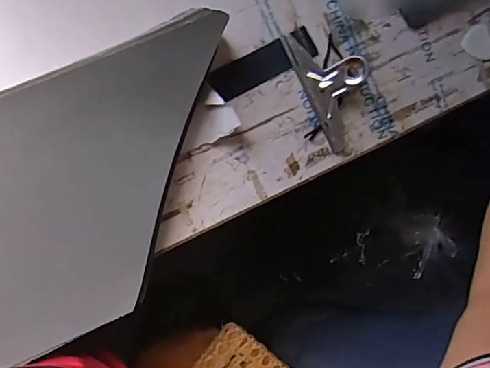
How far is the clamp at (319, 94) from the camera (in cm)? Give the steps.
Edge pixels: (286, 34), (342, 153)
Real size ≈ 15.3 cm
Apparent size = √((342 - 286)² + (153 - 34)²) = 132 px
Focal length ≈ 450 px
Distance = focal length × real size / apparent size = 450 × 15.3 / 132 = 52.2 cm
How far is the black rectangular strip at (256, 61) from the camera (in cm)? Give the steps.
Edge pixels: (213, 89), (312, 39)
Real size ≈ 13.1 cm
Apparent size = √((312 - 213)² + (89 - 39)²) = 111 px
Distance = focal length × real size / apparent size = 450 × 13.1 / 111 = 53.1 cm
